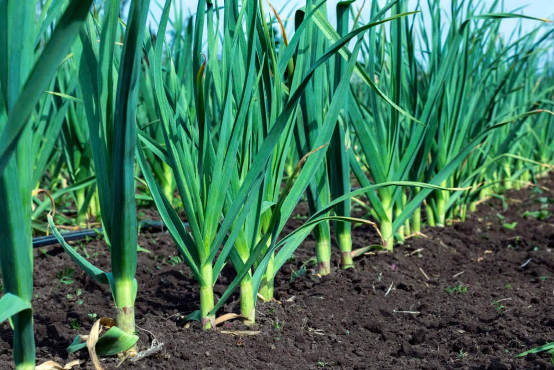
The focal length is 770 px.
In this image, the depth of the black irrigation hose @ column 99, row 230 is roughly 183.8 cm.
